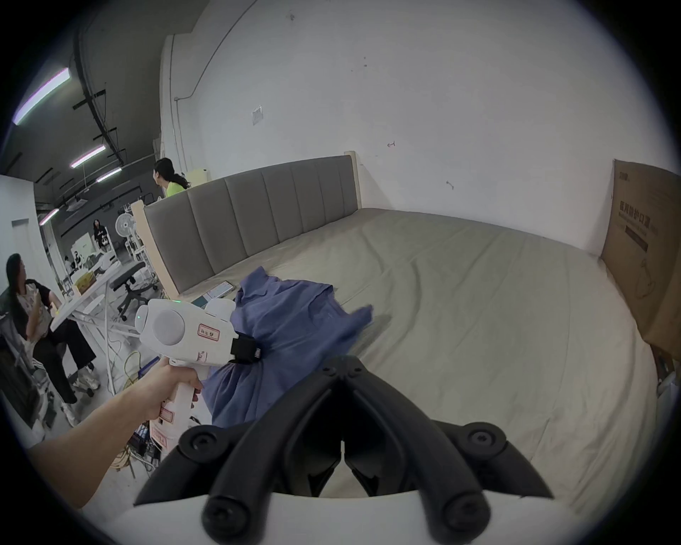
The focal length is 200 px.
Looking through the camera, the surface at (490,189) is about 75 cm away.
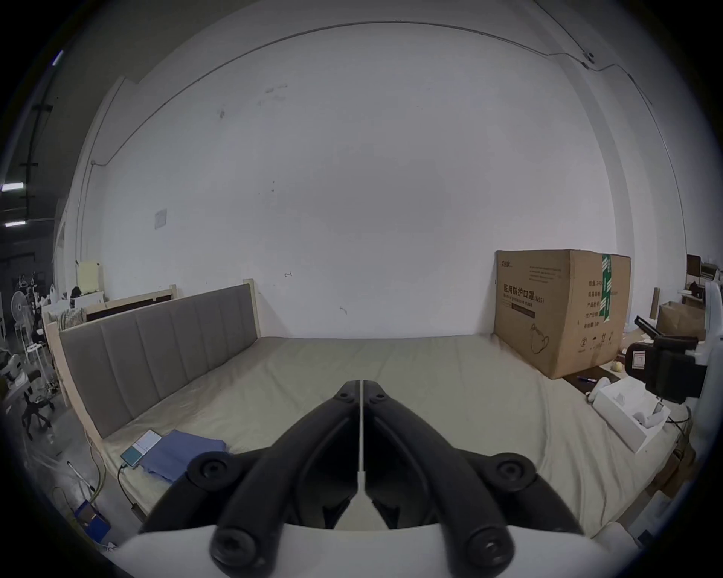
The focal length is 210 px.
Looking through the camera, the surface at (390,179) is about 112 cm away.
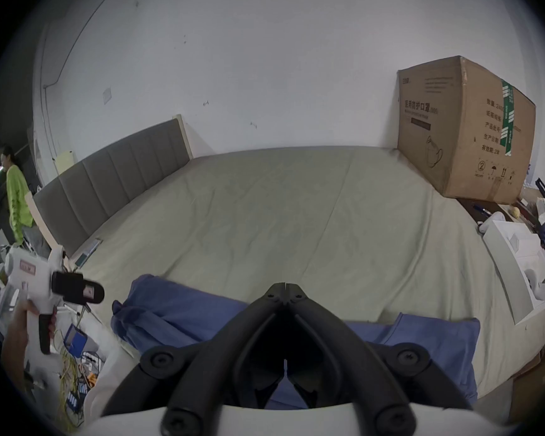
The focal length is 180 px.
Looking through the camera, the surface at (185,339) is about 22 cm away.
